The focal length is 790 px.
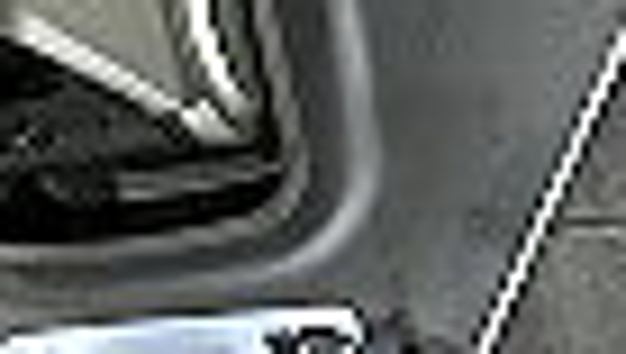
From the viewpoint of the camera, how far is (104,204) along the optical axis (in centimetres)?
48.3

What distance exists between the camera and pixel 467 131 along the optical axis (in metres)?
0.39

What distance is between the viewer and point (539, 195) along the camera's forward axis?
0.39 meters

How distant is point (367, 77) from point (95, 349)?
0.740ft

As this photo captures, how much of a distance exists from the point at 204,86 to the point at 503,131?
0.479ft

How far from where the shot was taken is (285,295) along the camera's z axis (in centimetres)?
42.8

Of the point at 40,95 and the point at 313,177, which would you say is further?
the point at 313,177

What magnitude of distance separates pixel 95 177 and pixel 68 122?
6.10 inches

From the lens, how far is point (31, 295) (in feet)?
1.54

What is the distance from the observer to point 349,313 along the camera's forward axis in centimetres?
41.9

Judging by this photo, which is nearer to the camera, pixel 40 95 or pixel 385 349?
pixel 40 95

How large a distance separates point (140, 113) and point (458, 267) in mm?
175

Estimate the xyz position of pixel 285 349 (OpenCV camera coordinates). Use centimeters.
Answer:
(-1.5, 9.2, 43.0)

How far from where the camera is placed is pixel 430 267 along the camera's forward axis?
0.41 meters

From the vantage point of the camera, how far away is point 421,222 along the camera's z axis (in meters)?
0.41

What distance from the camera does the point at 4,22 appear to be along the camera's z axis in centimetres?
28.9

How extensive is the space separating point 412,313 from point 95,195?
20.6 centimetres

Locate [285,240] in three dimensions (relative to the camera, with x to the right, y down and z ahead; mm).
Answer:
(-15, 33, 418)

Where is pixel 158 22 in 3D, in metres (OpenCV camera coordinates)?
(-0.067, -0.067, 0.337)

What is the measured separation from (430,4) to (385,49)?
0.102 feet
